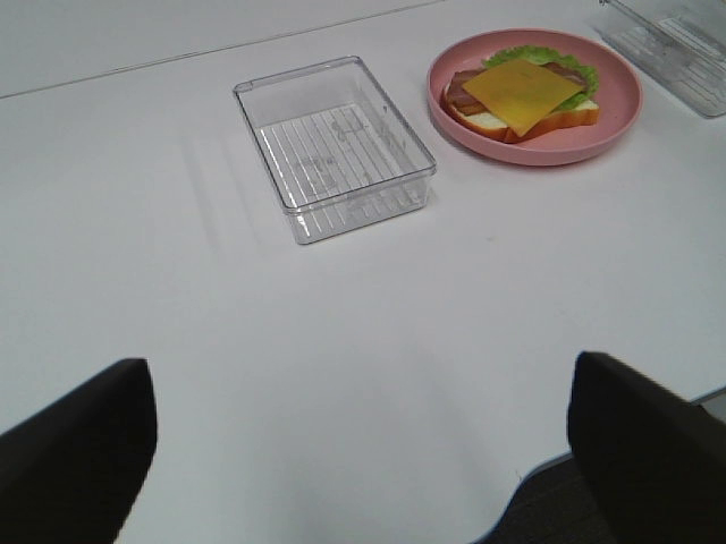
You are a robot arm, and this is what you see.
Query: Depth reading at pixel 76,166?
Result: around 55.4 cm
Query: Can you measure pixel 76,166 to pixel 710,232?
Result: around 58.0 cm
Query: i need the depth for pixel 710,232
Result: around 47.0 cm
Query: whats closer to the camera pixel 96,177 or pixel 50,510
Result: pixel 50,510
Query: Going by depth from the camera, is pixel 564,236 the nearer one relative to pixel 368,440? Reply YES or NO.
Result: NO
